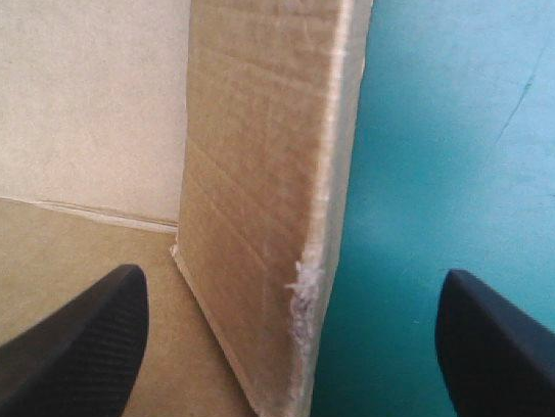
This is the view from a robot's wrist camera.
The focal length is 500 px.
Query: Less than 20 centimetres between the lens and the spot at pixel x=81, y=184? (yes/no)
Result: no
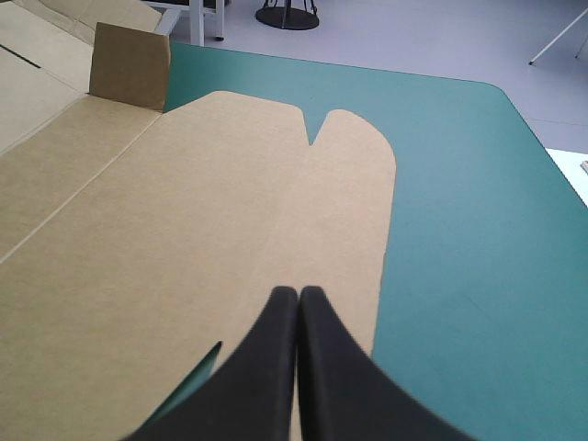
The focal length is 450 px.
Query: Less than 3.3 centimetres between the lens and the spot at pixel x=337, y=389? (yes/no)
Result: no
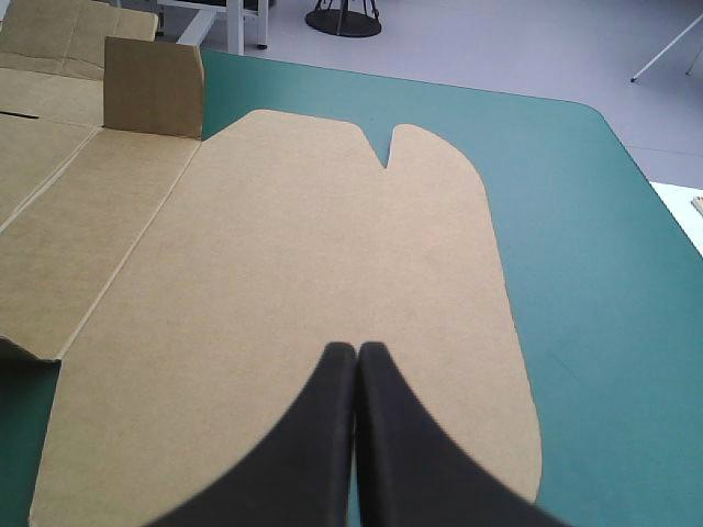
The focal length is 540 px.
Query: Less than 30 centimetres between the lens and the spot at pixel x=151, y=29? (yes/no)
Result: no
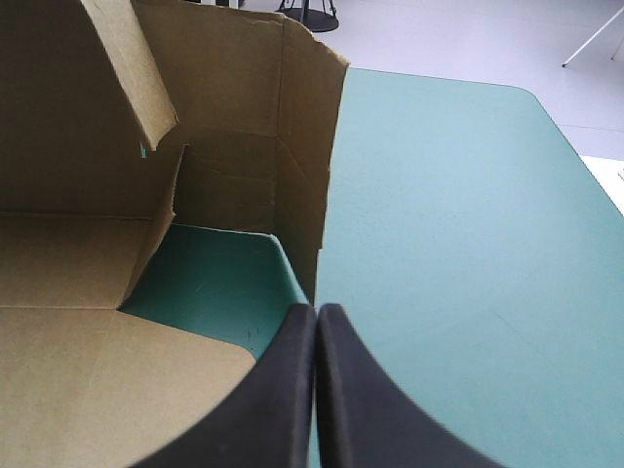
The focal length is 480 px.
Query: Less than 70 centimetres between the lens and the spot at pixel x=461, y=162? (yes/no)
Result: yes
